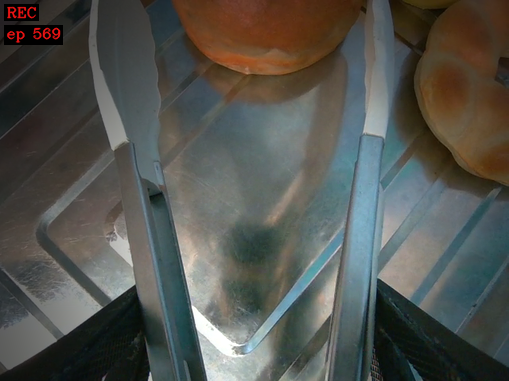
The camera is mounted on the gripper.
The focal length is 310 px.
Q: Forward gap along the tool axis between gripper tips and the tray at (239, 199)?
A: 5.9 cm
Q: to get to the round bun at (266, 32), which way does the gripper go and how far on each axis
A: right: 0.3 cm, up: 7.1 cm and forward: 7.4 cm
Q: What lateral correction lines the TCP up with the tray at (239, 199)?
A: left: 0.9 cm
